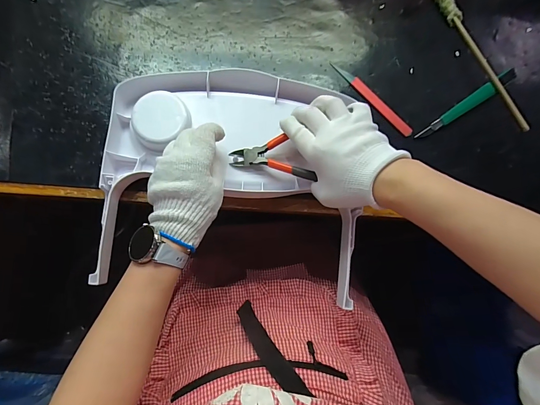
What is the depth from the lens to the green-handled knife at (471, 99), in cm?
42.9
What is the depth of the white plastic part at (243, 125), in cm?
40.7
